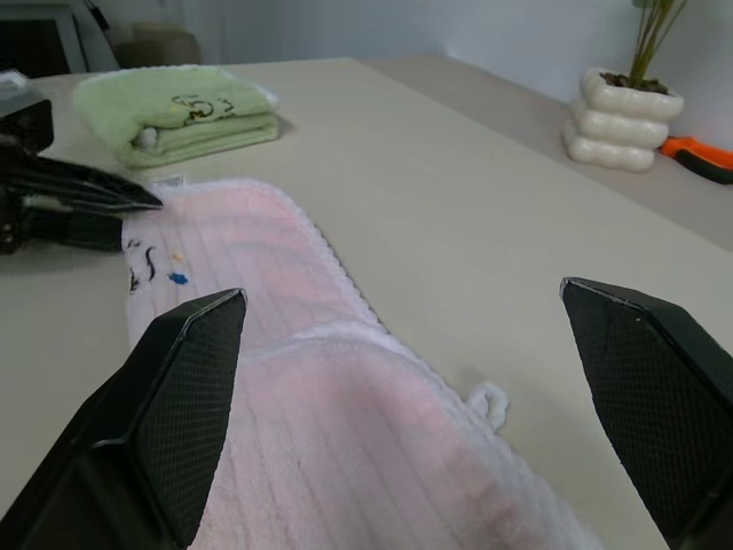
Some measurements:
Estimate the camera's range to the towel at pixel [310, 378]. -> 197 millimetres.
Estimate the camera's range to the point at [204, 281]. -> 266 millimetres.
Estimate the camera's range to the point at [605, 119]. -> 453 millimetres.
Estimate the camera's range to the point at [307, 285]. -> 274 millimetres.
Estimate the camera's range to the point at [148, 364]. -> 65 millimetres.
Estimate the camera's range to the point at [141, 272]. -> 265 millimetres.
